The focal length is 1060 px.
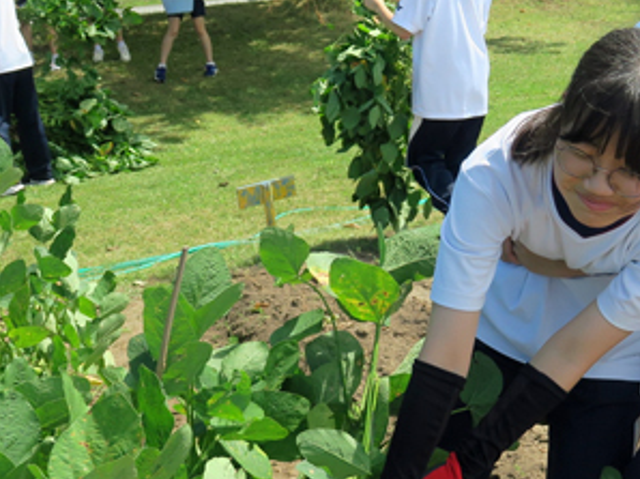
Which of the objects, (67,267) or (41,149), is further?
(41,149)

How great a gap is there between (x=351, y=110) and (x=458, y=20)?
0.69m

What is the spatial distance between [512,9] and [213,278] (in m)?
14.8

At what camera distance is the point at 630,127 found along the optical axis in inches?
59.1

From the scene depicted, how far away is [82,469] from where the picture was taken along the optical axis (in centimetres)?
131

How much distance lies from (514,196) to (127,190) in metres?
6.36

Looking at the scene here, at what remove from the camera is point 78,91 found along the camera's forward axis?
28.8 feet

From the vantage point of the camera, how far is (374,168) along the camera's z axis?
5368 millimetres

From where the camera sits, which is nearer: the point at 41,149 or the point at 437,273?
the point at 437,273

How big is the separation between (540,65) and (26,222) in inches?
407

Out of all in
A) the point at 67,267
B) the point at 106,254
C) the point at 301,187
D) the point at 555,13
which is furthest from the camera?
the point at 555,13

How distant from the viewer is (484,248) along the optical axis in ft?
5.53

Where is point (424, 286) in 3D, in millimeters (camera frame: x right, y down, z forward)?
(480, 217, 4859)

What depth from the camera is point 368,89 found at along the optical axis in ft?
17.5

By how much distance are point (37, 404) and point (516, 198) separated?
2.65 feet

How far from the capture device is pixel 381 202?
5346 millimetres

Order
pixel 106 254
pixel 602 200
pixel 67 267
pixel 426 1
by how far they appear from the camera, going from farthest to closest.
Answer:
pixel 106 254 → pixel 426 1 → pixel 67 267 → pixel 602 200

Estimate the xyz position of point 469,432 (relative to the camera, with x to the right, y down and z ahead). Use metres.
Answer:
(0.25, 0.33, 1.76)

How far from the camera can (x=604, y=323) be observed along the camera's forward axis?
1685 millimetres

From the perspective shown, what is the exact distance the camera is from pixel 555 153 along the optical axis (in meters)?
1.66

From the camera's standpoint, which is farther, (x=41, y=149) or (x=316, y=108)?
(x=41, y=149)

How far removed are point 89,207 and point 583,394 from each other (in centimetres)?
596

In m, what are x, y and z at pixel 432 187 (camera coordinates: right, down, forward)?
(0.54, -0.24, 5.08)
